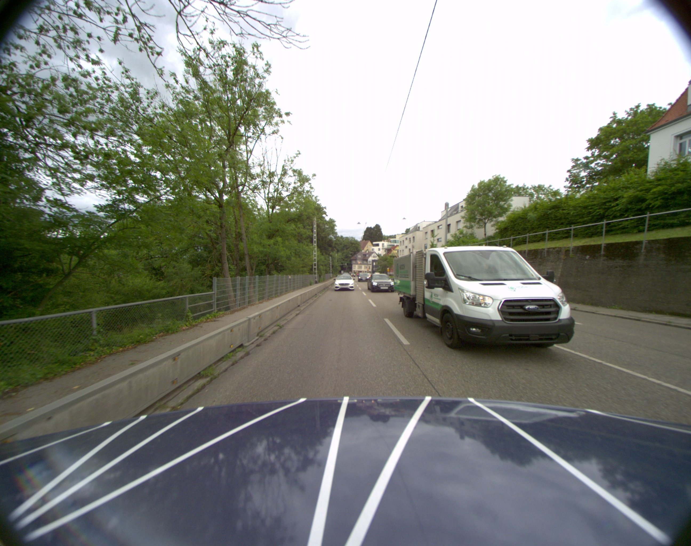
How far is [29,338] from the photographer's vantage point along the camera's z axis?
4.21 m

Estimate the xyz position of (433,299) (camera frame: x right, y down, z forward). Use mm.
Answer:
(2022, 546, 5631)

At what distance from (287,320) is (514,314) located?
672cm

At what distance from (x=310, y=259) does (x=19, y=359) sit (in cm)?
2477

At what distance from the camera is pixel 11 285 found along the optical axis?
14.8 ft

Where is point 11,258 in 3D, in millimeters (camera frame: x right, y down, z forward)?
(-5426, -283, 3920)

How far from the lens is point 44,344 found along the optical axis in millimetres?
4918

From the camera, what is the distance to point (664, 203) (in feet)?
36.1

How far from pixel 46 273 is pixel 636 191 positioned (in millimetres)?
22356

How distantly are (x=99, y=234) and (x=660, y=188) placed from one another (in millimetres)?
21256

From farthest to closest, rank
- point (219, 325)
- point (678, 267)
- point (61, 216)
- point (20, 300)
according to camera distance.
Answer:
point (678, 267) → point (219, 325) → point (20, 300) → point (61, 216)

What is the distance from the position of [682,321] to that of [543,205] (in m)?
13.0

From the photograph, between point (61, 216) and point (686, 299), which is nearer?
point (61, 216)

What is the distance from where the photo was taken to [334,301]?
46.4 ft

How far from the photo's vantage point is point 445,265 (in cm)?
642

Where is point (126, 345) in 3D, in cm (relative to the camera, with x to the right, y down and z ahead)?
(-449, 142, 495)

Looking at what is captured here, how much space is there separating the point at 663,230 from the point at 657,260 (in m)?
3.60

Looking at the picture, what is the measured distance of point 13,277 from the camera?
4697 mm

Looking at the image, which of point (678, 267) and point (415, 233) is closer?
point (678, 267)

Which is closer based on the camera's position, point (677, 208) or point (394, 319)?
point (394, 319)

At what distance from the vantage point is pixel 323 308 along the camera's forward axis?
1157cm

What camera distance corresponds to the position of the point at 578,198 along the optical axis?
16.6 metres

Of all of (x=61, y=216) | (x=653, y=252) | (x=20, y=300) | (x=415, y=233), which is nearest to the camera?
(x=61, y=216)
